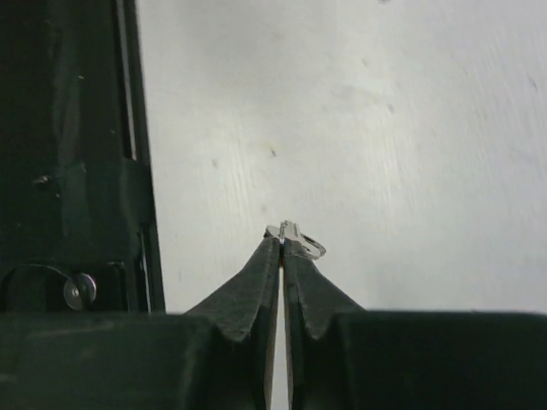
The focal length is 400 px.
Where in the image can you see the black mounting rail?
(58, 110)

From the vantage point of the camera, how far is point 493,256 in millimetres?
290

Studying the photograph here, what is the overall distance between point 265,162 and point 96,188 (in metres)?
0.153

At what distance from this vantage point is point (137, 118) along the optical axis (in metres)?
0.358

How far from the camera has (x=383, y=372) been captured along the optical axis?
0.030 m

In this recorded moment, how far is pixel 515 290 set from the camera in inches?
11.21

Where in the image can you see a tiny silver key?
(301, 240)

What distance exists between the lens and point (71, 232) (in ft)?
1.165

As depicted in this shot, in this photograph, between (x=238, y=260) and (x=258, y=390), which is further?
(x=238, y=260)

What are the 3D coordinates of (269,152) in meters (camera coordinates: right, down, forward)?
(-0.003, -0.043, 0.329)

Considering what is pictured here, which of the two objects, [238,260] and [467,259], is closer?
[467,259]

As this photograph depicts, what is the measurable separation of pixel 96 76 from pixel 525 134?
0.366m

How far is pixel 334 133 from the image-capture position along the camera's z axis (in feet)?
1.051

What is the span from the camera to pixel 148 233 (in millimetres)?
344

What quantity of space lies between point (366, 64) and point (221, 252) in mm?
194

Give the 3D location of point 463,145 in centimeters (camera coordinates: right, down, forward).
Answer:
(14.7, -4.6, 30.1)

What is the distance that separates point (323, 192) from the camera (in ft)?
1.043

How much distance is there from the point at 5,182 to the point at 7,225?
0.039 meters

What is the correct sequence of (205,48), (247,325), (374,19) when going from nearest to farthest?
(247,325)
(374,19)
(205,48)
